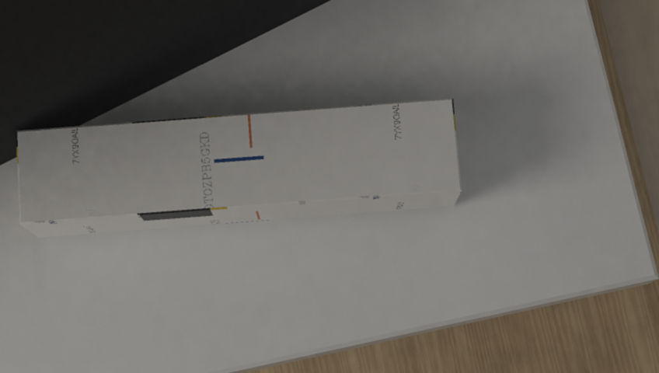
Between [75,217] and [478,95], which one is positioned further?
[478,95]

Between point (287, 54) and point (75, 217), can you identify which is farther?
point (287, 54)

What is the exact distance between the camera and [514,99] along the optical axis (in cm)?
70.3

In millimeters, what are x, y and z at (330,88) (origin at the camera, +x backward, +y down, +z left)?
(-704, -47, -1)

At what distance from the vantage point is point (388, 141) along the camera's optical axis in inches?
25.75

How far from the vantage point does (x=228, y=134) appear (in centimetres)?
65.4

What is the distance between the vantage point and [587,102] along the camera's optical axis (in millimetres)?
703

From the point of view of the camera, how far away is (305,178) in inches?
25.64

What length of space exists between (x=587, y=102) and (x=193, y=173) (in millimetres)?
194

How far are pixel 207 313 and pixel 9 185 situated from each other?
0.112 metres

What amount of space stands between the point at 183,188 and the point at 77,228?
59 mm

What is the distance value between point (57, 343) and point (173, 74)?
0.450ft

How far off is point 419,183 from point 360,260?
0.059m

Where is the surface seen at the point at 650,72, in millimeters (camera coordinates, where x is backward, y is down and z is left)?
(-1341, -104, -292)

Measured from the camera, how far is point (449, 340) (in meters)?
1.414

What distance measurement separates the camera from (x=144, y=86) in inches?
27.27

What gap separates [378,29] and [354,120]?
2.81 inches

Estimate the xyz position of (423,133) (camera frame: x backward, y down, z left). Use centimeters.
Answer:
(-65.5, -2.4, -4.2)

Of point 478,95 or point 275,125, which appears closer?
point 275,125

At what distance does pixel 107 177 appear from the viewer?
65.1 centimetres

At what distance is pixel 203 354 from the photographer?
68.3 cm
